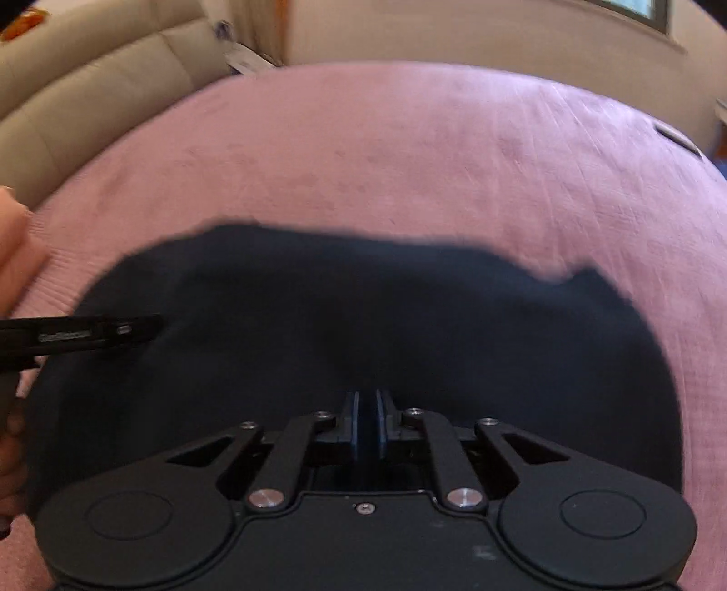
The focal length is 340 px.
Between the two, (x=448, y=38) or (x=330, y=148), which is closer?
(x=330, y=148)

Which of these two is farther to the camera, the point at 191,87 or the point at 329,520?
the point at 191,87

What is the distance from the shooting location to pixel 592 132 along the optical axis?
1.541ft

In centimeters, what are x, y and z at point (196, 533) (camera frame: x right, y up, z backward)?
(-2.9, -3.7, -4.3)

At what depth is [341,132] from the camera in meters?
0.462

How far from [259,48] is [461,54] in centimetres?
110.5

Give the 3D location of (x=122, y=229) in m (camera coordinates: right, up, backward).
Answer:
(-0.341, 0.121, -0.366)

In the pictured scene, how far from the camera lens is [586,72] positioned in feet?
3.288

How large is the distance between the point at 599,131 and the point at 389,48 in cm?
131.6

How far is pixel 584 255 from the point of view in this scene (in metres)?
0.260

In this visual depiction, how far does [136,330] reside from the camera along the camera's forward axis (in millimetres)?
169

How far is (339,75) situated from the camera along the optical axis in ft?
2.577

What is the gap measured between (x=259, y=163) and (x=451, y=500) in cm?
47.1

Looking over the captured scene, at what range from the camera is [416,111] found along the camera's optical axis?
1.684 ft

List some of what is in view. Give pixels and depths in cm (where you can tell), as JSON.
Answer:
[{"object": "bed", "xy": [408, 158], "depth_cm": 38.6}, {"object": "beige padded headboard", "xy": [91, 91]}]

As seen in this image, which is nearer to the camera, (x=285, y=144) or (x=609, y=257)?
(x=609, y=257)

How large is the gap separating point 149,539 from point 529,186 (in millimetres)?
415

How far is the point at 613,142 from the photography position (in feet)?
1.463
